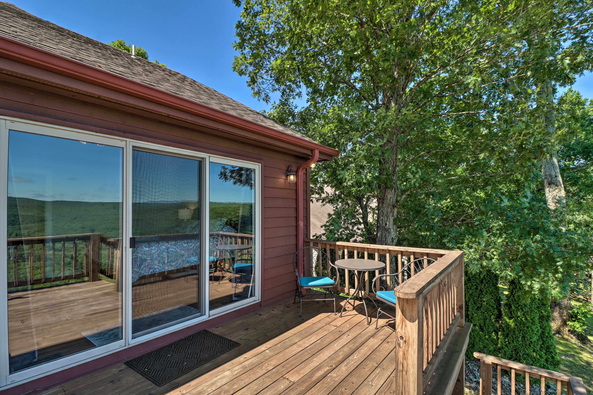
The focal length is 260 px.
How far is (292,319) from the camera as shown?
11.1 ft

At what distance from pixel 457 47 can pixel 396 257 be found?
5332 millimetres

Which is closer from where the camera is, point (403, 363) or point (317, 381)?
point (403, 363)

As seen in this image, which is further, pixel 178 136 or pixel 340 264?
pixel 340 264

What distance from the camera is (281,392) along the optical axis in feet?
6.63

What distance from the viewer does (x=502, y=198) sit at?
16.6 feet

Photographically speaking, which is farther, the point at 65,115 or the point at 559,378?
the point at 559,378

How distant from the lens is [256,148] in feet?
12.4

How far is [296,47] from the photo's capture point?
6957 millimetres

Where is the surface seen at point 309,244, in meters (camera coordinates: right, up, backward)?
(0.23, -0.81, -4.51)

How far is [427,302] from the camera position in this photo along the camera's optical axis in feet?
6.51

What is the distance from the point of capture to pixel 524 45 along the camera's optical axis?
4.82m

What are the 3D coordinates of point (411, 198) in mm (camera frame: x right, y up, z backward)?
(2702, -27, -6129)

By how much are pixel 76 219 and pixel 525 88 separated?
7820 millimetres

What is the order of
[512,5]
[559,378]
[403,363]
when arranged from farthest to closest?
[512,5] > [559,378] > [403,363]

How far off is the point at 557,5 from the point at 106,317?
753cm

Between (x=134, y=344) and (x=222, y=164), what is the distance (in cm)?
212

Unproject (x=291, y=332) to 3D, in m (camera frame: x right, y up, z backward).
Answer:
(-0.06, -1.57, -3.02)

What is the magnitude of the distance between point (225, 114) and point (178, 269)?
185 cm

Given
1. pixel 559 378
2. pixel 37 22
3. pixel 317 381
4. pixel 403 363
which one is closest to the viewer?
pixel 403 363

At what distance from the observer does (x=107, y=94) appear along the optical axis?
215cm

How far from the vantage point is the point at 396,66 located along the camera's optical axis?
5.39 metres

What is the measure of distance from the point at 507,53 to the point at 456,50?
91 cm
